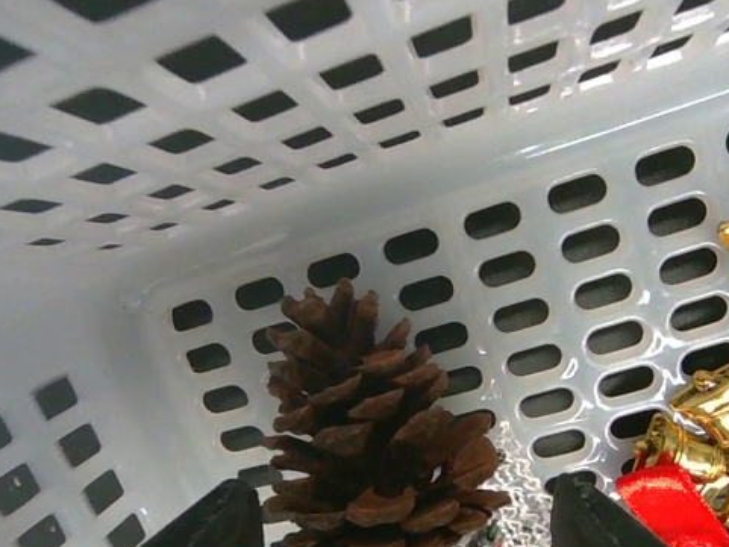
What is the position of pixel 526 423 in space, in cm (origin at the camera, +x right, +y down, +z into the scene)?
(3.2, 3.0, 11.5)

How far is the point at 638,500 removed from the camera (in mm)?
110

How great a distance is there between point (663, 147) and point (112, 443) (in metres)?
0.117

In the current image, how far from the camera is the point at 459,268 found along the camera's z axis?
11.1 cm

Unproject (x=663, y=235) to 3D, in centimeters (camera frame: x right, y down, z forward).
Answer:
(5.4, -0.7, 10.5)

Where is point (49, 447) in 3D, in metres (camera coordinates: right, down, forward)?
(-0.056, 0.031, 0.108)

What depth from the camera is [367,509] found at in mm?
82

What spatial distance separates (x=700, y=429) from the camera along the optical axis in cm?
10.9

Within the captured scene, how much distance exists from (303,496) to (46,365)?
0.055m

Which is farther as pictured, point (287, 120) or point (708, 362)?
point (708, 362)

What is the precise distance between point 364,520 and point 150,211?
0.053 m

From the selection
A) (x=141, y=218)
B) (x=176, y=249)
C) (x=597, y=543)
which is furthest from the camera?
(x=176, y=249)

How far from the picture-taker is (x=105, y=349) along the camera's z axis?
0.120 metres

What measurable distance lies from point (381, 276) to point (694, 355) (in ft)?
0.203

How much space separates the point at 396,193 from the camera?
10.8cm

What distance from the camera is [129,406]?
4.82 inches

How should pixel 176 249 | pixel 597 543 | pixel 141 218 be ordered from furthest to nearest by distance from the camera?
pixel 176 249
pixel 141 218
pixel 597 543

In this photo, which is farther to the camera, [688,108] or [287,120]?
[688,108]

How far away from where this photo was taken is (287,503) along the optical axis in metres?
0.091

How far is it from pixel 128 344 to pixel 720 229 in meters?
0.113

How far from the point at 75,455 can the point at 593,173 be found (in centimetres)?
10.8

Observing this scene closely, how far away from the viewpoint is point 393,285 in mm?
114

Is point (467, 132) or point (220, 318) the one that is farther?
point (220, 318)
